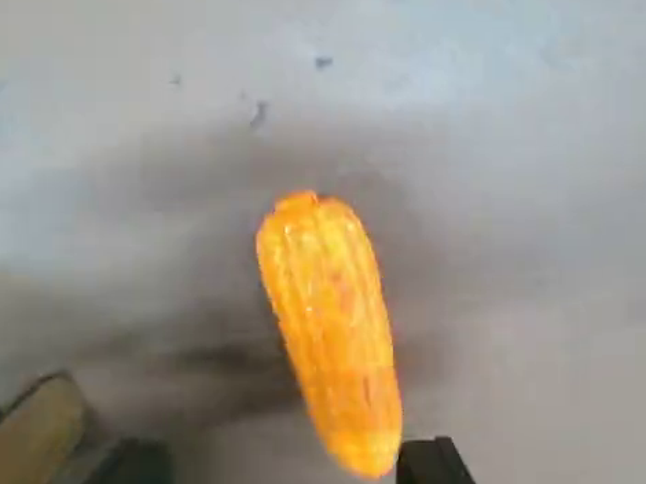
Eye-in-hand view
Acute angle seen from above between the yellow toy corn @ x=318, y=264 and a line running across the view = 73°
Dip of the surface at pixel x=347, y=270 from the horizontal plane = 26°
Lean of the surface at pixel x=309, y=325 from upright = 71°
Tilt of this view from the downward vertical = 13°
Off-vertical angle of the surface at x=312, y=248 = 81°
